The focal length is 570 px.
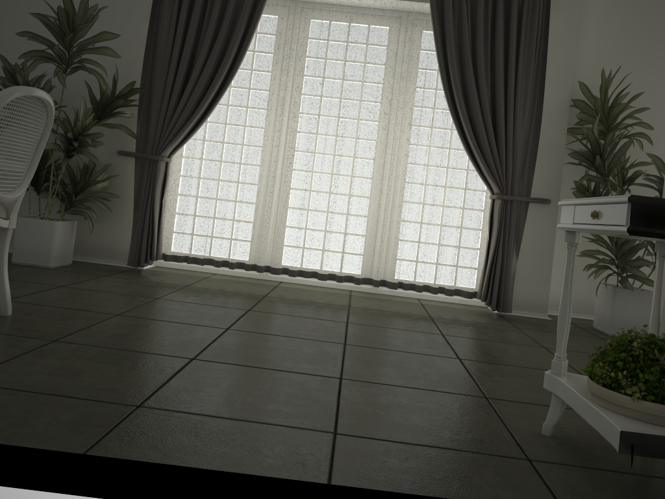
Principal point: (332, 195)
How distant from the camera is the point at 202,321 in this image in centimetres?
308

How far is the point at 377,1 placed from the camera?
4.76 m

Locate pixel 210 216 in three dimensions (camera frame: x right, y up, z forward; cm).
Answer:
(-102, -17, 478)

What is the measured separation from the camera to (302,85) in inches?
188

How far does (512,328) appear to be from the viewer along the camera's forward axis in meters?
4.02

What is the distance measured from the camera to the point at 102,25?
495 centimetres

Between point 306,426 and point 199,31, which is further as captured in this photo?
point 199,31

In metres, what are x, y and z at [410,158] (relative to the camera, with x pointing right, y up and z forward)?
(0.64, 0.30, 4.69)

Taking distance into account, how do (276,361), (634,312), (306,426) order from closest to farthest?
(306,426), (276,361), (634,312)

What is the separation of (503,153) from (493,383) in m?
2.35

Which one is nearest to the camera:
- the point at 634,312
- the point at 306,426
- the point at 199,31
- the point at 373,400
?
the point at 306,426

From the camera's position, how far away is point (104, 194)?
15.2 ft

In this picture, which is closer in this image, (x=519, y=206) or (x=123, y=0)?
(x=519, y=206)

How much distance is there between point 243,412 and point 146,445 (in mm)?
376

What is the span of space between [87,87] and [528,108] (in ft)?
11.5

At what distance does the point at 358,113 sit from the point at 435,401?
2.96m

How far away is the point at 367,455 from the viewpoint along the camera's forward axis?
1.61m

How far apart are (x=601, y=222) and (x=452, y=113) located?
2.99 meters

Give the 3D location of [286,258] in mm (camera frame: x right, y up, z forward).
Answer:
(-389, -532, 4799)

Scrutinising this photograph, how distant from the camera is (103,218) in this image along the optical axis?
4.89 m

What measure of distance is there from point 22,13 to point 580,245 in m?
5.27

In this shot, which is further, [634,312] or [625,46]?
[625,46]

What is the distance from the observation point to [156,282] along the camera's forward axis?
419 cm
